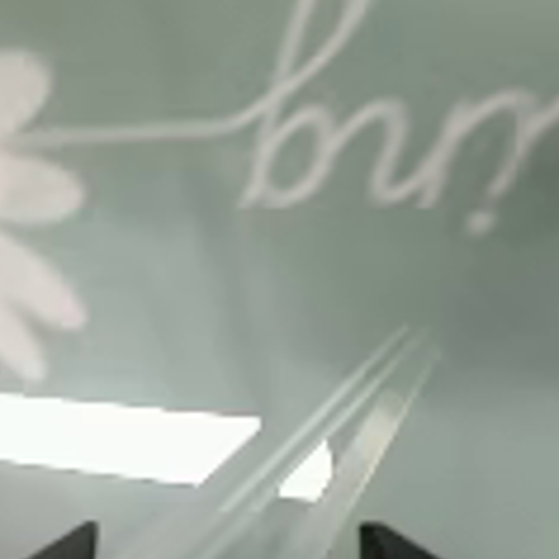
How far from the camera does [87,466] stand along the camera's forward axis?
0.792ft

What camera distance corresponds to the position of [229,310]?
202mm

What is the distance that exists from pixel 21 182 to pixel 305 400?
7.1cm

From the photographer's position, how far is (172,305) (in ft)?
0.684

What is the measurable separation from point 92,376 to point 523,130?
0.356 ft

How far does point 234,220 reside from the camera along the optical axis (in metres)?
0.193

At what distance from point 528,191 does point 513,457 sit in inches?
1.90

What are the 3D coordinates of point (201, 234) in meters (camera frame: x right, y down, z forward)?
(-0.014, -0.008, 0.198)

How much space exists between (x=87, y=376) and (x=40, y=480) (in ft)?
0.129

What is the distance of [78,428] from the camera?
0.780 feet

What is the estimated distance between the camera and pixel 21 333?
0.233 metres

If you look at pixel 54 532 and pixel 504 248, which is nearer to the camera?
pixel 504 248

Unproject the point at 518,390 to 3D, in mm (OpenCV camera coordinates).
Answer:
(39, 18, 180)

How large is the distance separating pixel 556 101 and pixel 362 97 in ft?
0.098

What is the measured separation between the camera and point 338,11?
0.168m

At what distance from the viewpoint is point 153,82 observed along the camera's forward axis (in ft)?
0.620

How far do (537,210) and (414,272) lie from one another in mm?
24

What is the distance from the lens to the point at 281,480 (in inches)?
8.44

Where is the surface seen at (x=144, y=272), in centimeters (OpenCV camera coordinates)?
(-2.6, -0.1, 20.9)

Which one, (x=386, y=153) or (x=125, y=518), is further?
(x=125, y=518)
